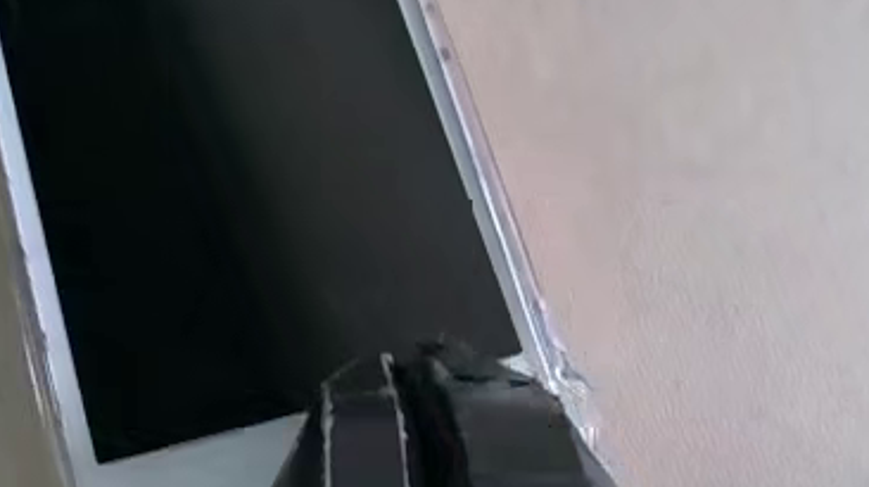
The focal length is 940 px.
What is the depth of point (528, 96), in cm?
12.7
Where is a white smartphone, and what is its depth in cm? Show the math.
Position in the image: (233, 267)
Edge pixels: (11, 219), (455, 71)
Span in the image = √((455 − 11)² + (219 − 71)²) = 468 px
Real span ≈ 5.6 cm
Depth = focal length × real span / span in the image = 940 × 5.6 / 468 = 11.2 cm
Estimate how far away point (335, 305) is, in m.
0.105
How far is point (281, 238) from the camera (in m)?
0.107
